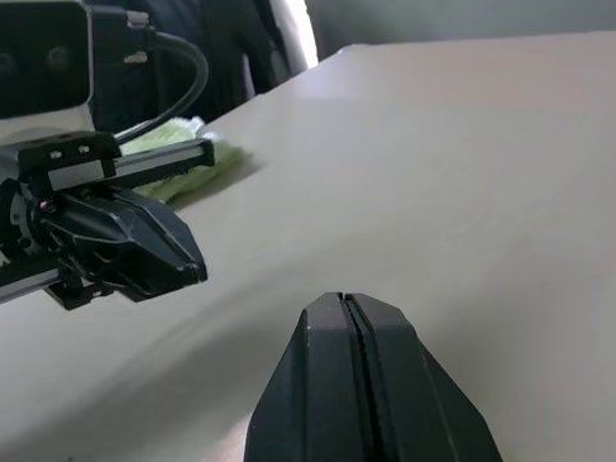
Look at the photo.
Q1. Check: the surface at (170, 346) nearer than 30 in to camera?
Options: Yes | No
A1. Yes

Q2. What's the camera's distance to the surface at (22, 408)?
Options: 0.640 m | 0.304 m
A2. 0.304 m

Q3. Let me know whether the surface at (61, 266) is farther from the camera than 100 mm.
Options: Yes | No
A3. Yes

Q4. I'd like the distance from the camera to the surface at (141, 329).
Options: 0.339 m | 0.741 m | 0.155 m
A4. 0.339 m

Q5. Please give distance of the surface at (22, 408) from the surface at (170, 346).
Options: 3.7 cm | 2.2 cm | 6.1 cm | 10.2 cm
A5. 10.2 cm

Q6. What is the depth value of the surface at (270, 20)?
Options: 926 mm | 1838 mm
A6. 926 mm

